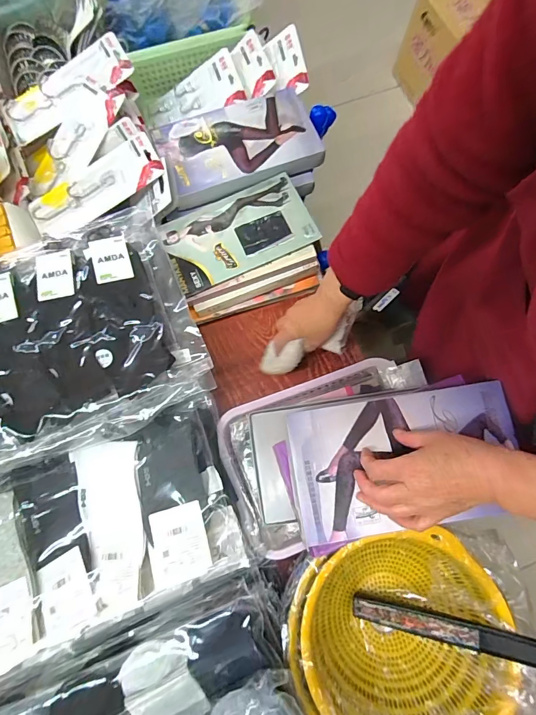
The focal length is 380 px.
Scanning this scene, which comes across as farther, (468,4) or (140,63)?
(468,4)

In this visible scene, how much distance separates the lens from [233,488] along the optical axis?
1.837 ft

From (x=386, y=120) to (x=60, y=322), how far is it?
1411 mm

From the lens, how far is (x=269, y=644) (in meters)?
0.46

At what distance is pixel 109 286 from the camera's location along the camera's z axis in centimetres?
54.7

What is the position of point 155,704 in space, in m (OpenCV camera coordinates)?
(-0.130, 0.399, 0.440)

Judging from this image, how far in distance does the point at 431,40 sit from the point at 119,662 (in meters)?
1.77

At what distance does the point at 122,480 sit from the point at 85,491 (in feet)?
0.16

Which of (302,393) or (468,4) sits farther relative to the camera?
(468,4)

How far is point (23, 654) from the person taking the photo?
1.486 feet

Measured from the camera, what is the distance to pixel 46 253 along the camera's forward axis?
0.56m

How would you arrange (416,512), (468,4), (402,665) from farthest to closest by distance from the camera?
(468,4), (402,665), (416,512)

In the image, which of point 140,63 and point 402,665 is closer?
point 402,665

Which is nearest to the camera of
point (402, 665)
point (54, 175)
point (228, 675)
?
point (228, 675)

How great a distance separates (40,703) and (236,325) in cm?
56.5

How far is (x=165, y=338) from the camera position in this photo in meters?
0.54

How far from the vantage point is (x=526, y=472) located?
0.35 meters

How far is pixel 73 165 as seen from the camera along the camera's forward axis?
25.94 inches

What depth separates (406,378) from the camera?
58.8cm

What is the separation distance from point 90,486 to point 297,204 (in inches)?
20.88

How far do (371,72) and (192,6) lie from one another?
1.09 metres

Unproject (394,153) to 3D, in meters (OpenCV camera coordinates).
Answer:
(0.118, -0.190, 0.356)

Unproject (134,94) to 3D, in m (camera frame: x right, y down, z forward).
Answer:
(-0.244, -0.480, 0.698)
